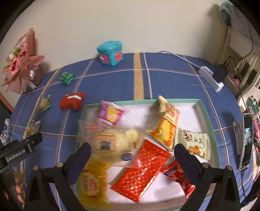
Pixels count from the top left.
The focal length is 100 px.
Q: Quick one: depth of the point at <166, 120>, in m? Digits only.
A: 0.177
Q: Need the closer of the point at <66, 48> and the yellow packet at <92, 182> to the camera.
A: yellow packet at <92, 182>
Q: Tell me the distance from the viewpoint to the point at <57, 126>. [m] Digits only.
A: 0.234
